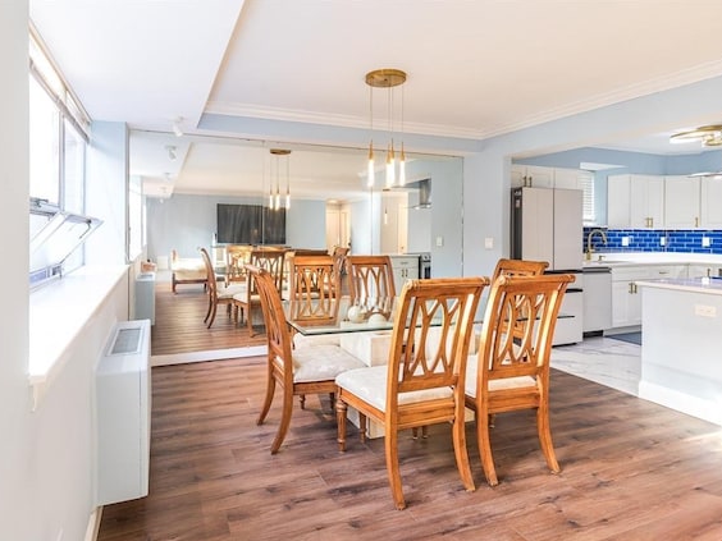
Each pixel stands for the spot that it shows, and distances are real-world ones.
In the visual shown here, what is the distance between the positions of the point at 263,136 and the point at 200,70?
5.97 ft

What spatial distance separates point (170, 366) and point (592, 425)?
361 cm

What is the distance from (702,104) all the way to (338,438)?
337 centimetres

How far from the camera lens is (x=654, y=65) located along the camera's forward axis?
3479mm

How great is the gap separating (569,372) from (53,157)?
14.0 feet

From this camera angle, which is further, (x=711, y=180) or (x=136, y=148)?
(x=711, y=180)

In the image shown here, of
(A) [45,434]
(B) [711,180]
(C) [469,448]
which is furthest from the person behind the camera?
(B) [711,180]

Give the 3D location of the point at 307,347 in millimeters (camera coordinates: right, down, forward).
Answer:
(-351, 510, 3383)

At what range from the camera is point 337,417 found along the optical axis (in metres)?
3.12

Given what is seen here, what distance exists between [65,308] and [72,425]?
0.44 meters

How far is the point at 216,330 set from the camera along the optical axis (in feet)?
18.7

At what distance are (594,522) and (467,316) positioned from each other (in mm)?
1012

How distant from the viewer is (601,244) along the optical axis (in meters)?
7.03

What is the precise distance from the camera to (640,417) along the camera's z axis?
3.39 m

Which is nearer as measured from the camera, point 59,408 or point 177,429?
point 59,408

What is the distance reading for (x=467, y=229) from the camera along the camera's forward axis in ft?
19.2

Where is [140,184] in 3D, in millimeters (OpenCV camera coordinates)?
(-2848, -1108, 6637)

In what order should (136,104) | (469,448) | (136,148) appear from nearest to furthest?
(469,448), (136,104), (136,148)

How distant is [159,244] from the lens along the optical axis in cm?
610

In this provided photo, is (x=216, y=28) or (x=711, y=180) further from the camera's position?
(x=711, y=180)

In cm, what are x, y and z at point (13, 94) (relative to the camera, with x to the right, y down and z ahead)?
(-68, -35, 102)

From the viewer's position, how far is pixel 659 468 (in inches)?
103

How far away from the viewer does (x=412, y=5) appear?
8.52 feet
